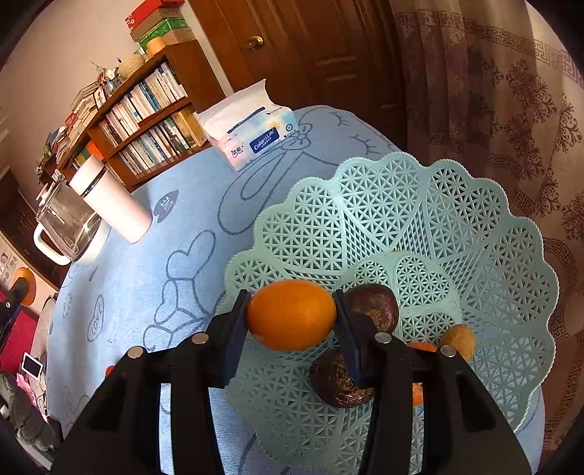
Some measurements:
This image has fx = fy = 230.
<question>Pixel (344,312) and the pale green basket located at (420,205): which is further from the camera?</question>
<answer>pale green basket located at (420,205)</answer>
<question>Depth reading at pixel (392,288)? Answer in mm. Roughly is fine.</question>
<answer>149</answer>
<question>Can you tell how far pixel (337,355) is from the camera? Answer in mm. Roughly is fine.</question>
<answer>115</answer>
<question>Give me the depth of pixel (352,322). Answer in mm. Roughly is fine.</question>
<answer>87</answer>
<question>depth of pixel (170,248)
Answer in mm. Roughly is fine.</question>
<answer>266</answer>
